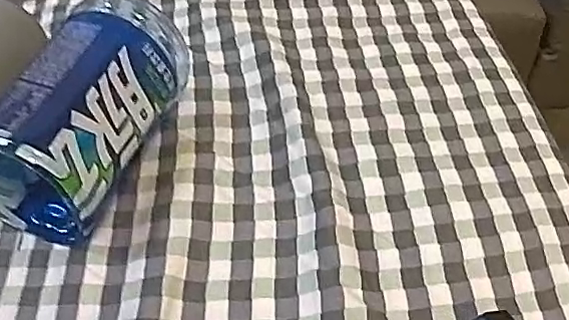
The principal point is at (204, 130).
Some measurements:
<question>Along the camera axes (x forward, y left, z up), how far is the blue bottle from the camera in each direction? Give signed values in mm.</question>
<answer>(230, 62, -11)</answer>
